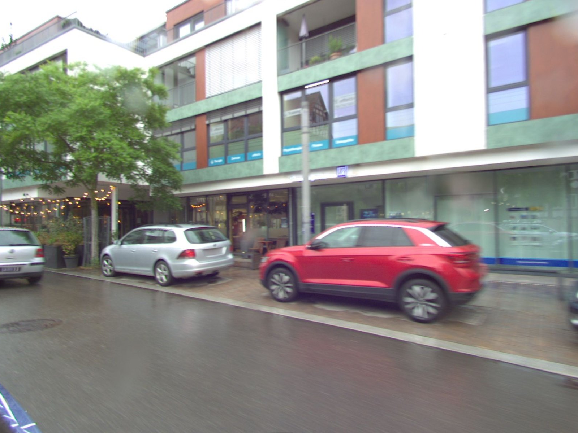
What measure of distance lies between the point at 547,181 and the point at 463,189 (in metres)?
2.13

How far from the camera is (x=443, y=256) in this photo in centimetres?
532

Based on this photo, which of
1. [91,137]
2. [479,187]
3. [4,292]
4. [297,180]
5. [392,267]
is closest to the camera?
[392,267]

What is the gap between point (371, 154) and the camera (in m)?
11.2

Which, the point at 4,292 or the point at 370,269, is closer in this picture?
the point at 370,269

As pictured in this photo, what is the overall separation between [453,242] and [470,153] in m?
5.62

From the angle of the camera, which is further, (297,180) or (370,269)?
(297,180)

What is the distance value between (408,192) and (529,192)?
3.48 m

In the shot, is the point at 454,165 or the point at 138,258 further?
the point at 454,165

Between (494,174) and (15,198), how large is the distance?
847 inches

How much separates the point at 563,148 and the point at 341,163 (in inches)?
227

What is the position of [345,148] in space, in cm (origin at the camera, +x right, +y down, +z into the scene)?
(183, -216, 1174)

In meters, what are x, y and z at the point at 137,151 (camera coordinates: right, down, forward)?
(-4.97, -2.10, 11.78)

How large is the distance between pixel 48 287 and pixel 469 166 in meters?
11.3

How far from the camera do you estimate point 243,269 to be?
39.0ft

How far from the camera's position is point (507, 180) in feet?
35.5

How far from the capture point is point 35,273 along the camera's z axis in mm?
7942

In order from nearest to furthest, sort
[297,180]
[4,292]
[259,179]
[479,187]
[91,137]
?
1. [4,292]
2. [91,137]
3. [479,187]
4. [297,180]
5. [259,179]

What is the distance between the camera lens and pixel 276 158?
13.3 meters

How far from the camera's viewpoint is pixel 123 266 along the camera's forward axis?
31.9ft

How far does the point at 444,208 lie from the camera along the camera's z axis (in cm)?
1172

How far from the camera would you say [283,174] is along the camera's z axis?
1341 cm

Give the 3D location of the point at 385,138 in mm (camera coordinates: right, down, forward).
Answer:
(2988, -2374, 11204)
